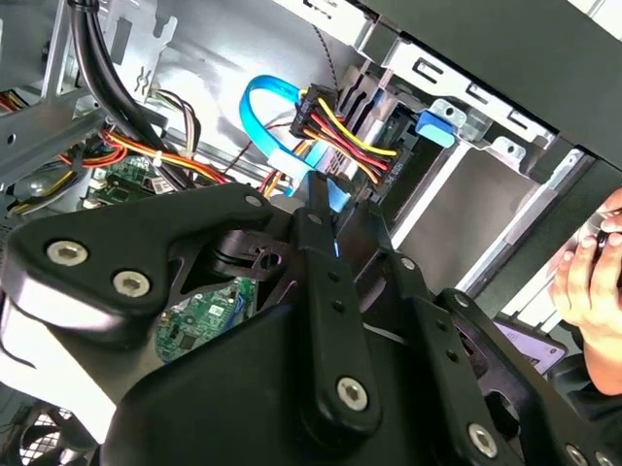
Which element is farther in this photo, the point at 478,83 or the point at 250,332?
the point at 478,83

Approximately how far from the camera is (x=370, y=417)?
62 millimetres

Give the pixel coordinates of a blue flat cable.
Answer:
(247, 110)

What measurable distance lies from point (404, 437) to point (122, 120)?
0.207m

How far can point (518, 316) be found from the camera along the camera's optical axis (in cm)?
44.4

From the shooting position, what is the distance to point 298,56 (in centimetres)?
29.3

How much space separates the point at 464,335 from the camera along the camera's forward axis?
11.5 cm

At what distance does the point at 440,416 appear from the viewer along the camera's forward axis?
0.071 meters

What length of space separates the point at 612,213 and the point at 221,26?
1.273 ft

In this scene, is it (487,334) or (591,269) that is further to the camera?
(591,269)

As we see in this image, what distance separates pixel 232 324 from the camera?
1.254ft

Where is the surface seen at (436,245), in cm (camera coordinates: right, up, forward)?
(9.0, -1.0, 27.3)

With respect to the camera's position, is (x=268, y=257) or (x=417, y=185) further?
(x=417, y=185)

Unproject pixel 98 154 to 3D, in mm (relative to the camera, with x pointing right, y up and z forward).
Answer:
(-161, 58, 290)

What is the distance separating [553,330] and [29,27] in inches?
22.88

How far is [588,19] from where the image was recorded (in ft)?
0.444

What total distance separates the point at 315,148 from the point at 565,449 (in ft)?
0.662

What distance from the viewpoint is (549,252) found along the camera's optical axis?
0.184m
